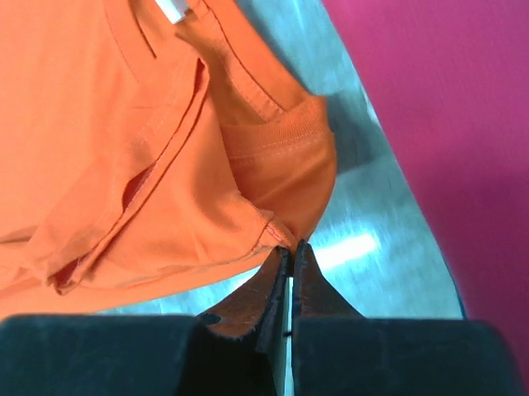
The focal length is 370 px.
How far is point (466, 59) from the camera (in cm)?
16.5
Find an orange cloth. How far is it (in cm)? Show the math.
Position in the image: (167, 154)
Edge pixels: (167, 20), (167, 294)
Span in pixels = 294 − 20 = 274 px
Actual span ≈ 16.4 cm
Depth = focal length × actual span ÷ span in pixels = 370 × 16.4 ÷ 274 = 22.1 cm
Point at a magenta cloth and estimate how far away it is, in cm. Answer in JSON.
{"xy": [479, 72], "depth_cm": 16.5}
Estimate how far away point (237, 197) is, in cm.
18.1
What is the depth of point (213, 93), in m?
0.195
